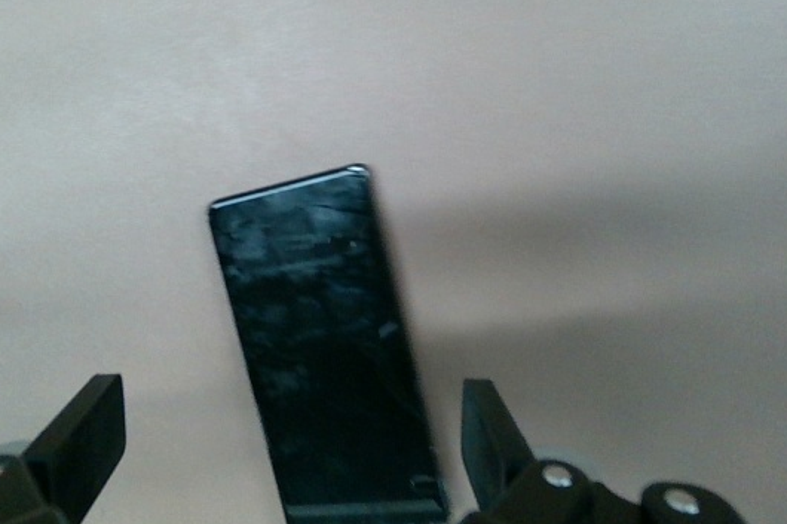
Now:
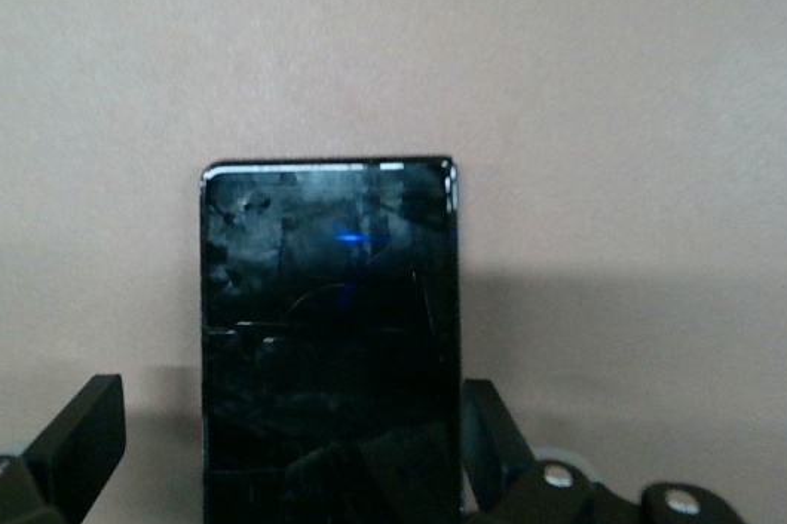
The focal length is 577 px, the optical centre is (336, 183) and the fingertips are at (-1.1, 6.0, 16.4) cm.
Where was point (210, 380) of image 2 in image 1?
[244, 343]
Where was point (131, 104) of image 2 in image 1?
[151, 174]
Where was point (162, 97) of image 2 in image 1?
[169, 164]
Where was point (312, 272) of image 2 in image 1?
[290, 258]
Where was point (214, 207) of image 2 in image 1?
[218, 230]
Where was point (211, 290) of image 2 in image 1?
[230, 282]
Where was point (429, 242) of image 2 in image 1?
[358, 222]
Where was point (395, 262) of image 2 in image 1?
[340, 240]
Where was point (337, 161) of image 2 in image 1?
[288, 183]
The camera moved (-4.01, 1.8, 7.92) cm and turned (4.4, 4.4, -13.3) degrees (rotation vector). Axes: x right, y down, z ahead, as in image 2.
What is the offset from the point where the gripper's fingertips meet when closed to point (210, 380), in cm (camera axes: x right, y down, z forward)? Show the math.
In image 1: (244, 343)
Lens distortion: small
With the camera's turn undone = (244, 343) rotated by (-4.4, -4.4, 13.3) degrees = (154, 363)
Disparity in x = 154 - 210 = -56 px
Pixels from centre = 154 - 336 = -182 px
Depth = (focal length * move right - pixels from centre * move ahead) / disparity = (577 * (-4.01) - (-182) * 7.92) / (-56) = (-2313.77 - (-1441.44)) / (-56) = -872.33 / (-56) = 15.6 cm
Right of the camera = (x - centre x) * depth / focal length = (210 - 336) * 15.6 / 577 = -3.4 cm
Down from the camera = (y - centre y) * depth / focal length = (380 - 183) * 15.6 / 577 = 5.3 cm
Offset = (right, down, depth) - fingertips = (-3.4, 5.3, 15.6) - (-1.1, 6.0, 16.4) = (-2.3, -0.7, -0.8) cm
Would closing now pinch that exact spot? maybe
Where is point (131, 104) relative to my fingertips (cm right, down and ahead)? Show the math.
In image 1: (151, 174)
Lens distortion: small
With the camera's turn undone = (151, 174) rotated by (-4.4, -4.4, 13.3) degrees = (104, 170)
Disparity in y = 170 - 104 = 66 px
Pixels from centre = 170 - 183 = -13 px
Depth = (focal length * move down - pixels from centre * move ahead) / disparity = (577 * 1.8 - (-13) * 7.92) / 66 = (1038.6 - (-102.96)) / 66 = 1141.56 / 66 = 17.3 cm
Right of the camera = (x - centre x) * depth / focal length = (131 - 336) * 17.3 / 577 = -6.1 cm
Down from the camera = (y - centre y) * depth / focal length = (104 - 183) * 17.3 / 577 = -2.4 cm
Offset = (right, down, depth) - fingertips = (-6.1, -2.4, 17.3) - (-1.1, 6.0, 16.4) = (-5.0, -8.4, 0.9) cm
Would closing now pinch that exact spot? no
